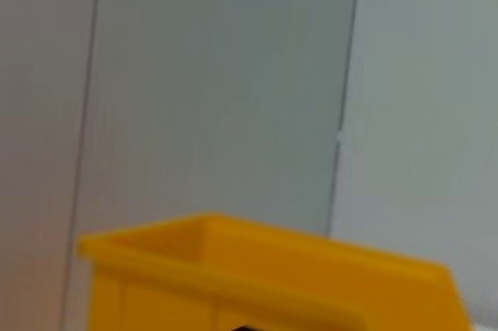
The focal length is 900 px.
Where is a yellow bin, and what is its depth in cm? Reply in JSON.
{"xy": [187, 280], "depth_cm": 49.3}
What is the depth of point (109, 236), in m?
0.55
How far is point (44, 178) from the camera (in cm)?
58.6
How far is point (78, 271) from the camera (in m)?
0.63
